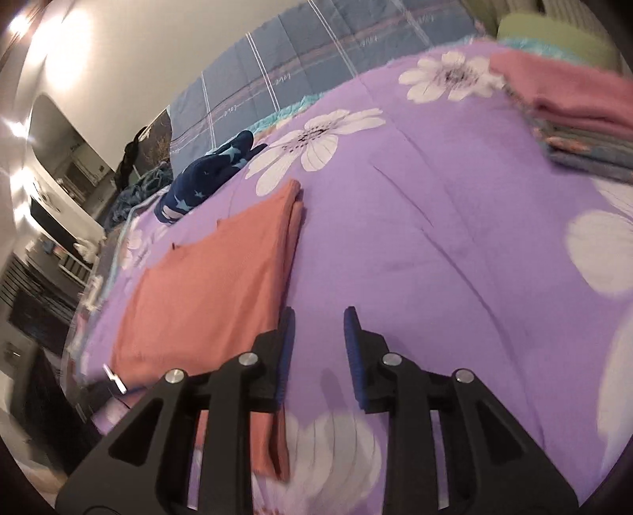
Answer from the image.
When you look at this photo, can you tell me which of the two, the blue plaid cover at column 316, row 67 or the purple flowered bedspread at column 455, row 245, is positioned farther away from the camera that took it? The blue plaid cover
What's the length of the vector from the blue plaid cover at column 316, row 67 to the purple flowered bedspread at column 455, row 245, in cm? 91 centimeters
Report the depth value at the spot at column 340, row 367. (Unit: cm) 13 centimeters
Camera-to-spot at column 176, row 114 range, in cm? 95 centimeters
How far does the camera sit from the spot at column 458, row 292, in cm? 11 centimeters
